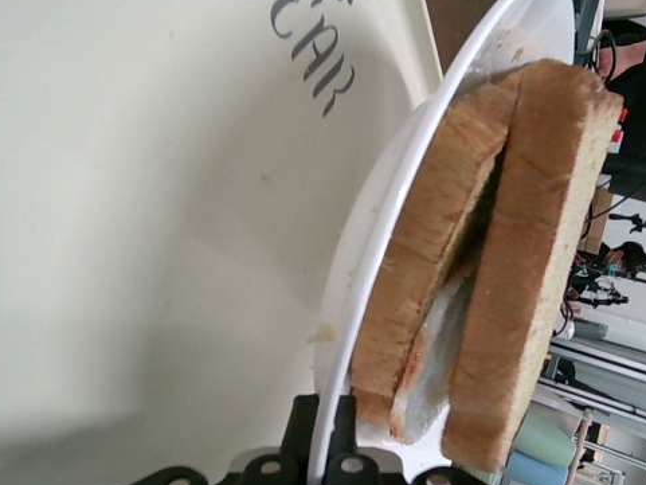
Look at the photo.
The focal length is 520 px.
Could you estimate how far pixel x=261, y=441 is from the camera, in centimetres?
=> Approx. 22.3 centimetres
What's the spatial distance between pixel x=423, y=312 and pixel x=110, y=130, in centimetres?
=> Approx. 9.6 centimetres
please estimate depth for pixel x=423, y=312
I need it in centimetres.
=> Approx. 15.1 centimetres
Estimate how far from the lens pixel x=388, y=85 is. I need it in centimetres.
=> Approx. 24.9 centimetres
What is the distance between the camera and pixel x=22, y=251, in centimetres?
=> Approx. 11.6 centimetres
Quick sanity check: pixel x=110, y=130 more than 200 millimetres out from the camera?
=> No
